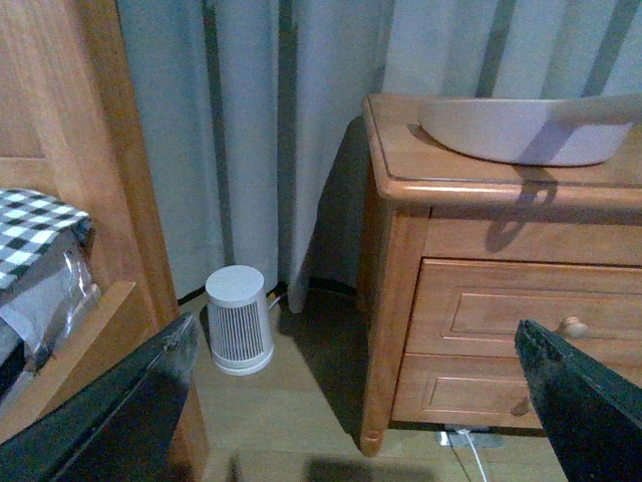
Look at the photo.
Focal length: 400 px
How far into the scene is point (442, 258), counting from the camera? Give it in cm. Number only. 44.1
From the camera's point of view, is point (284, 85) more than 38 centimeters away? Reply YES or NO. YES
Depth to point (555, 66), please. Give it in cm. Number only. 66.5
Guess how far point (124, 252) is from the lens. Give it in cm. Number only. 36.7
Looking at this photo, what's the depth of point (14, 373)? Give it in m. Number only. 0.271
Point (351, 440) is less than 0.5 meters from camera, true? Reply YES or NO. NO
